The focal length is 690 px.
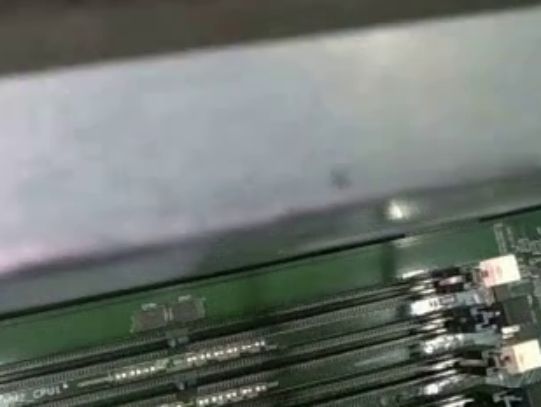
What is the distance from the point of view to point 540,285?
18.9 centimetres

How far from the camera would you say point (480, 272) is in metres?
0.171

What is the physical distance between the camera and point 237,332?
17.2cm

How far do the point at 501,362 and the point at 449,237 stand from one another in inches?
1.37

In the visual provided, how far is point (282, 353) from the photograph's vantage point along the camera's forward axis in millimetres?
173

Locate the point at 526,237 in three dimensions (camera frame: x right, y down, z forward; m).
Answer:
(0.070, 0.009, 0.191)

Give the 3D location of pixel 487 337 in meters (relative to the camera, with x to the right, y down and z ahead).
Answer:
(0.054, 0.033, 0.173)

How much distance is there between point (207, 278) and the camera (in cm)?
17.5

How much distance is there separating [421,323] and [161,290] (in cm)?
6.6

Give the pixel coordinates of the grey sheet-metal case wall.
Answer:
[235,160]

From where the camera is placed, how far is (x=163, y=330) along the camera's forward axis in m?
0.170

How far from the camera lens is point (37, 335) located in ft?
0.544

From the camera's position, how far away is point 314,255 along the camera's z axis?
0.585 ft
